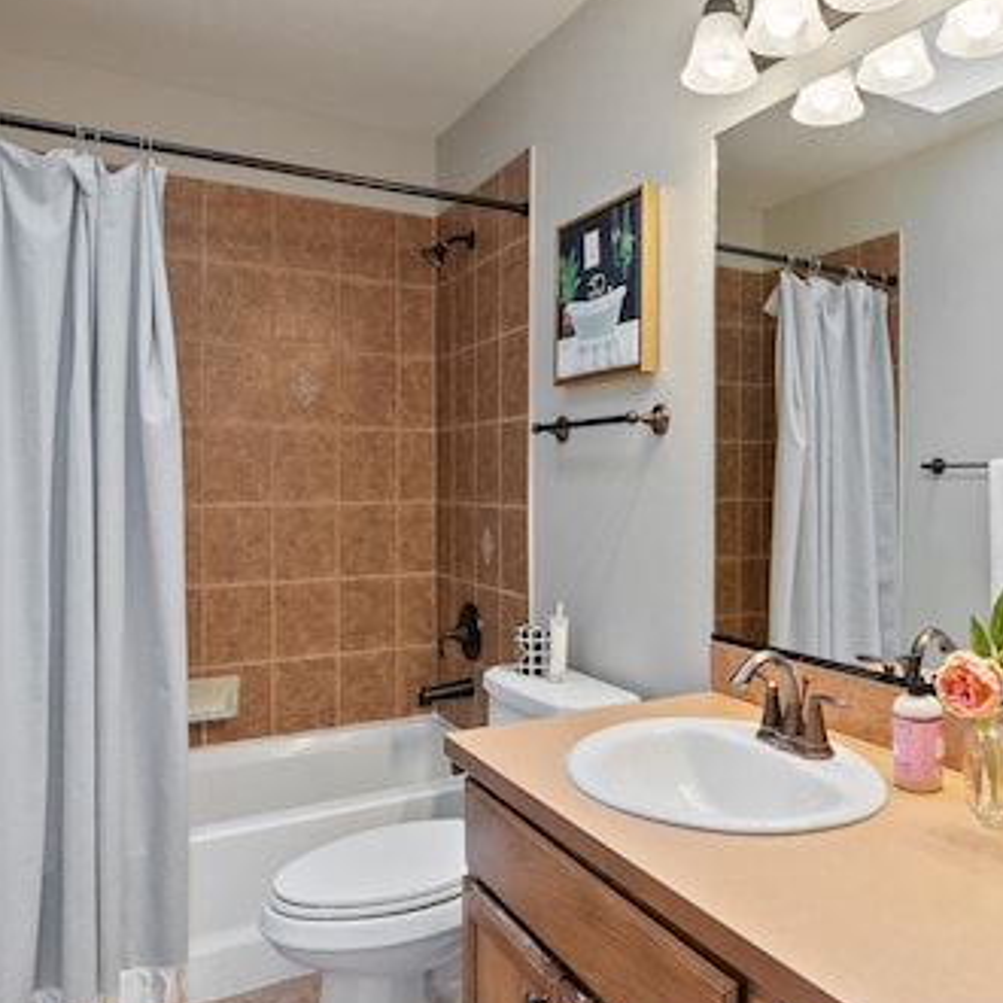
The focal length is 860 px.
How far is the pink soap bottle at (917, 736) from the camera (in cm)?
116.3
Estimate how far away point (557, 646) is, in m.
2.135
